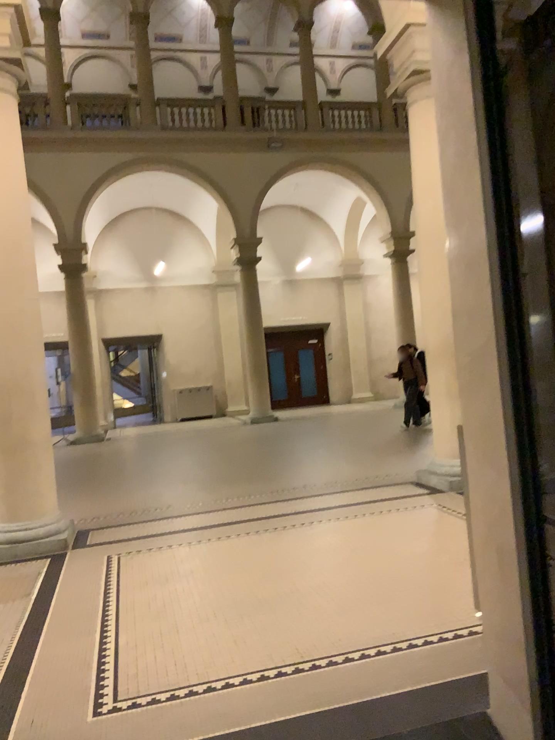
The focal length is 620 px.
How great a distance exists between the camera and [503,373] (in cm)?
153

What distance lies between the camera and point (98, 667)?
2.89 meters

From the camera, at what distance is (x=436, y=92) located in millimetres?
2211

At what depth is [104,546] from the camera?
4898 mm

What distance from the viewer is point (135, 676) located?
2.77 metres

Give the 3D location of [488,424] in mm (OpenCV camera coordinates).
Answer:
(754, 224, 2186)

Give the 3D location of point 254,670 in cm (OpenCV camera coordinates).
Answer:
(-10, 137, 272)

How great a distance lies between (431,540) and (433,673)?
5.94ft

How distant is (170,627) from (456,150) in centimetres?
269

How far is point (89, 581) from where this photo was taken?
410cm

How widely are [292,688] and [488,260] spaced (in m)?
1.96

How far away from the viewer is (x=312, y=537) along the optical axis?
4.72m

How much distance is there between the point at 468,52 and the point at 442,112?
46 cm

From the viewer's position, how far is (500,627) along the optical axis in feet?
7.82

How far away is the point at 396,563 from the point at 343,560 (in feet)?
1.15

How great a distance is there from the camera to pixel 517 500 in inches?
62.5

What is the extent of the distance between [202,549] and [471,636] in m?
2.32

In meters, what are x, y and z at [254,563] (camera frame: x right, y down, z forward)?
(-0.15, 1.37, 4.18)
